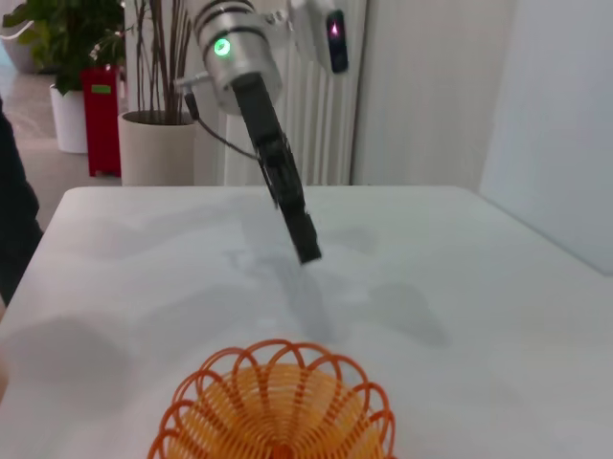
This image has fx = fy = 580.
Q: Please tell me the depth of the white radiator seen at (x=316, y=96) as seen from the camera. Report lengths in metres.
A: 1.553m.
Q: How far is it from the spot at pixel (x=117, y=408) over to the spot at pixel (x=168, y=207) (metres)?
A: 0.407m.
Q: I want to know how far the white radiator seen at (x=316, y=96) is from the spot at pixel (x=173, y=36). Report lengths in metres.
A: 0.752m.
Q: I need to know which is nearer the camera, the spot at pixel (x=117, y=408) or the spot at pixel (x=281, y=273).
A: The spot at pixel (x=117, y=408).
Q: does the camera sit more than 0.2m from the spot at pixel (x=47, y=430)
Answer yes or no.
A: Yes.
